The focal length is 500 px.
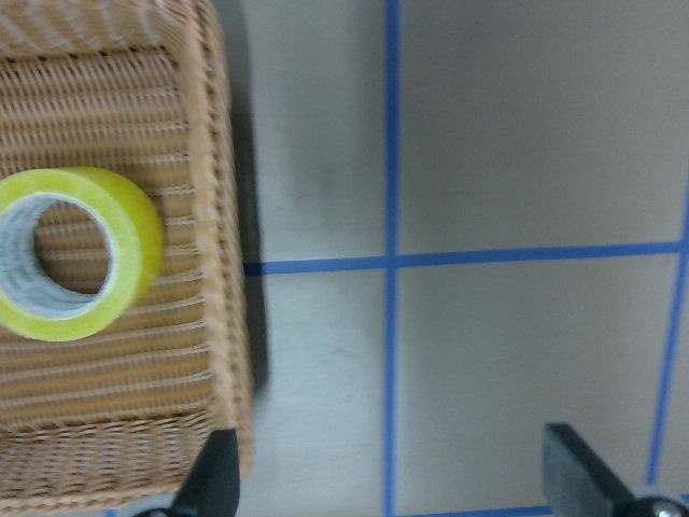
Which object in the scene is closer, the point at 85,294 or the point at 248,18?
the point at 248,18

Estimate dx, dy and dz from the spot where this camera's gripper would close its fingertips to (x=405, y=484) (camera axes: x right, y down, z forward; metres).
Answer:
(0.038, 0.141, 0.278)

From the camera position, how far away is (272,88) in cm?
35.5

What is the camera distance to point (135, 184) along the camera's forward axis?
35.3cm

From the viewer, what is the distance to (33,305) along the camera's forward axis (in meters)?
0.327

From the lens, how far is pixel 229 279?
0.328m

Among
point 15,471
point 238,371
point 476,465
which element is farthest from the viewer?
point 476,465

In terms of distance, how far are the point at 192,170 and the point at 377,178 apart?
0.135 metres

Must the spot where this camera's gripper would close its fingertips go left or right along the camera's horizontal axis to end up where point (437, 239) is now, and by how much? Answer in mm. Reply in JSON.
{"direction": "right", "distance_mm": 57}

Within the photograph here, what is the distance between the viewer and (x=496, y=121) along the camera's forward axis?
369 mm

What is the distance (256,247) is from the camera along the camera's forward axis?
381 mm

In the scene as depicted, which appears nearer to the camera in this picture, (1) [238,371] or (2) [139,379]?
(1) [238,371]

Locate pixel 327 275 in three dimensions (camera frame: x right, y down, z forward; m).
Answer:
(-0.017, 0.014, 0.390)

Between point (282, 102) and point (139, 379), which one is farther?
point (139, 379)

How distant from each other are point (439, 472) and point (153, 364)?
26.0 cm

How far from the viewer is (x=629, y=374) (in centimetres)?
42.5

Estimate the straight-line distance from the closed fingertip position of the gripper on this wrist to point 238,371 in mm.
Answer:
200

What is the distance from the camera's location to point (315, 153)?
1.204 feet

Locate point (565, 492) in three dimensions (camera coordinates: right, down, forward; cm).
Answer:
(5.7, 6.2, 13.0)

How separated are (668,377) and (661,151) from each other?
19.4 centimetres

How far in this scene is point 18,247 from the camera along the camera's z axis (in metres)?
0.336

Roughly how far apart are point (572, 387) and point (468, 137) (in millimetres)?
231

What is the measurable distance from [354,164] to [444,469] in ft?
0.903

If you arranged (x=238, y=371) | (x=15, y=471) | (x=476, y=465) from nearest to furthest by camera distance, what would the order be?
(x=238, y=371) → (x=15, y=471) → (x=476, y=465)

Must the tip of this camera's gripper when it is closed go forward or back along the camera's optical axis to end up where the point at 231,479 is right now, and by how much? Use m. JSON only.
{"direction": "back", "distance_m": 0.022}

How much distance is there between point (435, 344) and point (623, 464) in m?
0.215

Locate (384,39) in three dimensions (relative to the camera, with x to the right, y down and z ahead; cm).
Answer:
(2.5, -15.4, 35.1)
